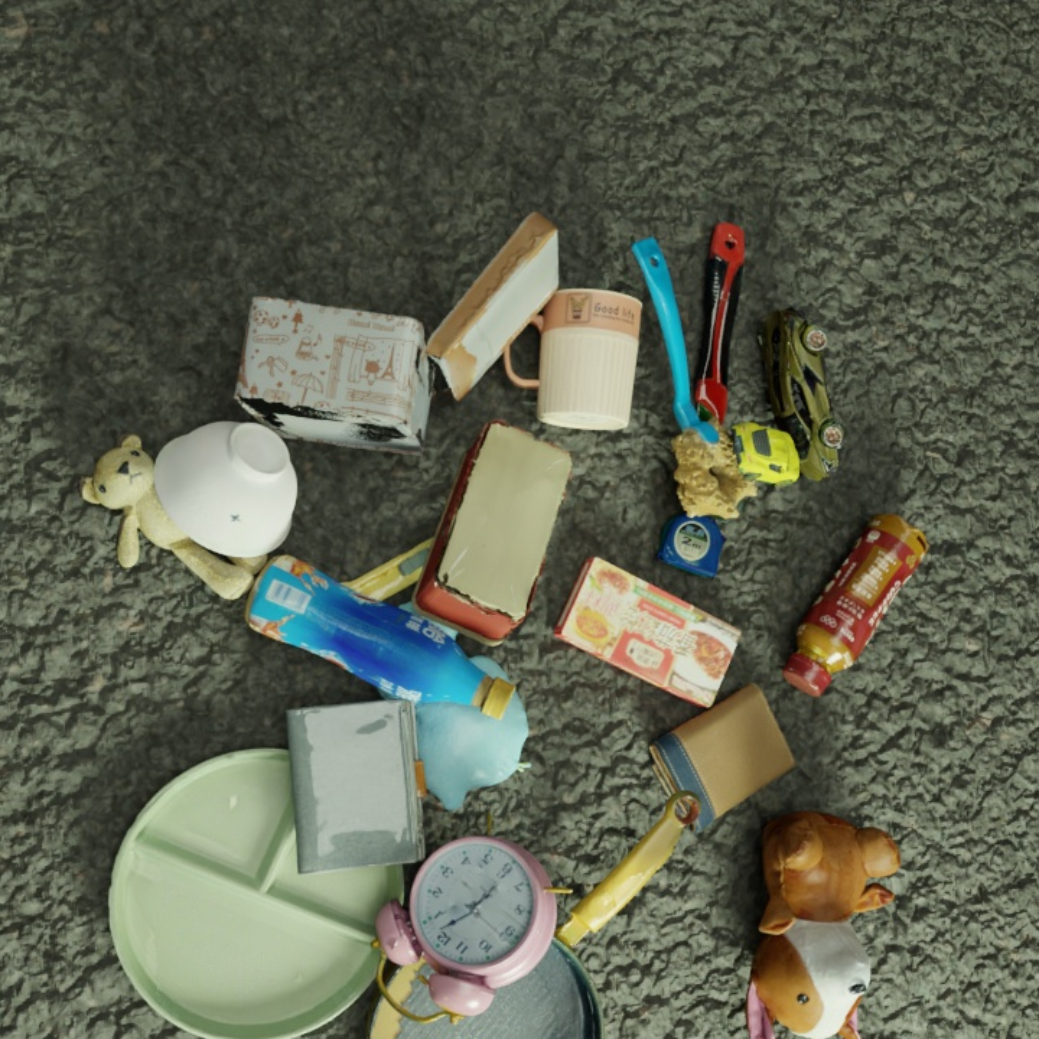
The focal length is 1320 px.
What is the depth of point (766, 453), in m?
1.129
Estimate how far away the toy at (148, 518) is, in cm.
103.9
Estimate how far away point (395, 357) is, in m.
0.949
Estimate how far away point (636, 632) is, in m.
1.139
